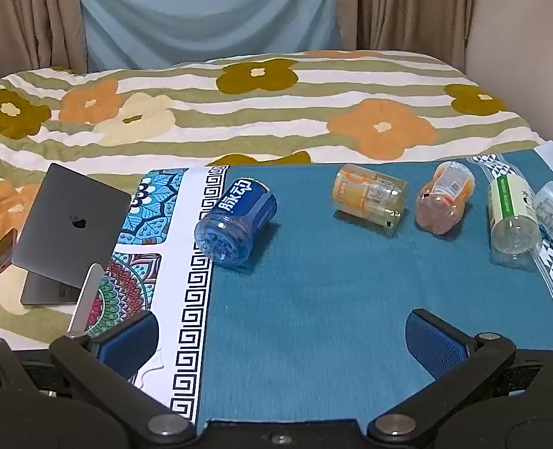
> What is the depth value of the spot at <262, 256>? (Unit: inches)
17.0 inches
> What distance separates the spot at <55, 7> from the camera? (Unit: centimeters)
119.5 centimeters
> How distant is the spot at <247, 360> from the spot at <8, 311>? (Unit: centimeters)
57.0 centimeters
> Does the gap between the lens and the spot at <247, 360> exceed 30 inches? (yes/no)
No
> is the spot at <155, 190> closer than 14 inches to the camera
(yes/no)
No
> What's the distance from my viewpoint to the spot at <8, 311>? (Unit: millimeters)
609 millimeters
